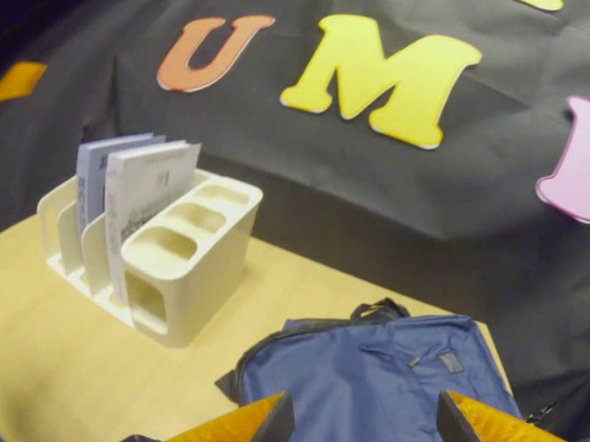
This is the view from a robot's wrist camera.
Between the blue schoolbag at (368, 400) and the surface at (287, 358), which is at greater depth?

surface at (287, 358)

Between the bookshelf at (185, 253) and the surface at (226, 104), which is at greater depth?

surface at (226, 104)

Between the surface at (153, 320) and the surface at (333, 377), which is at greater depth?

surface at (153, 320)

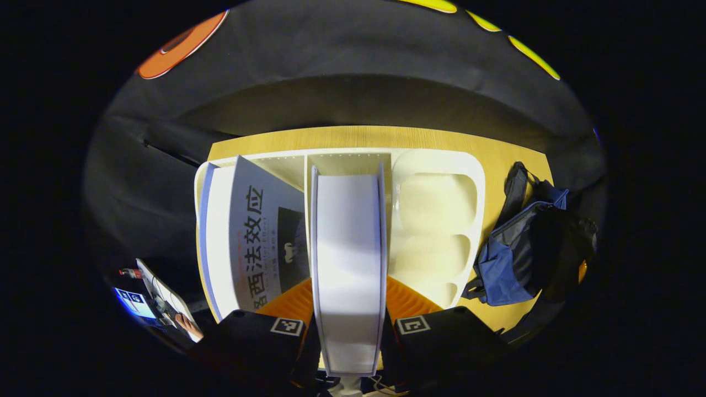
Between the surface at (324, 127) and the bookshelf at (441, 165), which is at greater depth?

surface at (324, 127)

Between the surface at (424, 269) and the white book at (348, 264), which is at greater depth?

surface at (424, 269)

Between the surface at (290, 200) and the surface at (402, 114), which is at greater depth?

surface at (402, 114)

